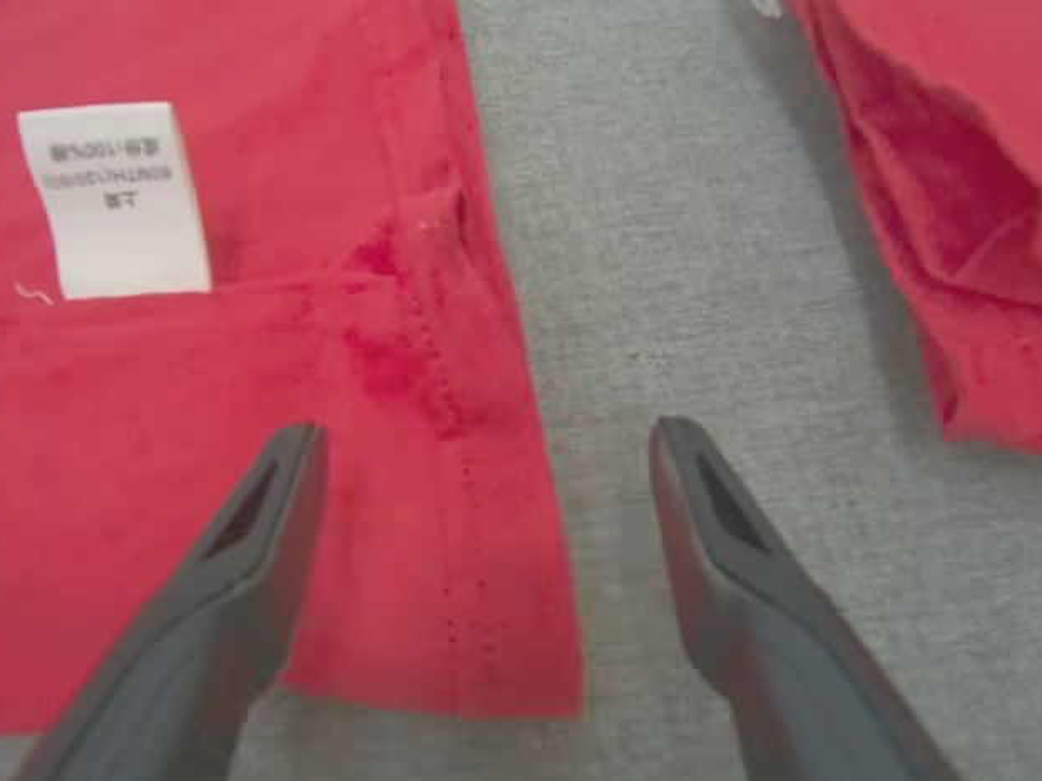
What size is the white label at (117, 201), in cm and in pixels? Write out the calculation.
Real size ~ 2.6 cm
Opposite edges: (49, 217), (193, 184)
Size in the image = sqrt((193 - 49)**2 + (217 - 184)**2) = 148 px
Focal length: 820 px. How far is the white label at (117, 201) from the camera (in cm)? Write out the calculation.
Distance = focal length * real size / size in the image = 820 * 2.6 / 148 = 14.4 cm
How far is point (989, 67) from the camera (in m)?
0.132
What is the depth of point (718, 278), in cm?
16.1
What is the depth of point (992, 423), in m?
0.121
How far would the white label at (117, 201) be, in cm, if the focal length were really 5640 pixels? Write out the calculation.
Distance = focal length * real size / size in the image = 5640 * 2.6 / 148 = 99.1 cm
